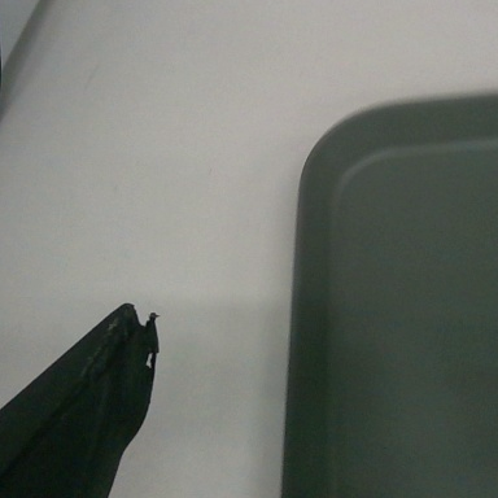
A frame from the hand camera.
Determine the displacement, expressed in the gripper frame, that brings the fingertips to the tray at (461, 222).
Right: 4.2 centimetres, down: 2.5 centimetres and forward: 6.9 centimetres.
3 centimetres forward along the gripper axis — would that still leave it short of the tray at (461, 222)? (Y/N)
Y.
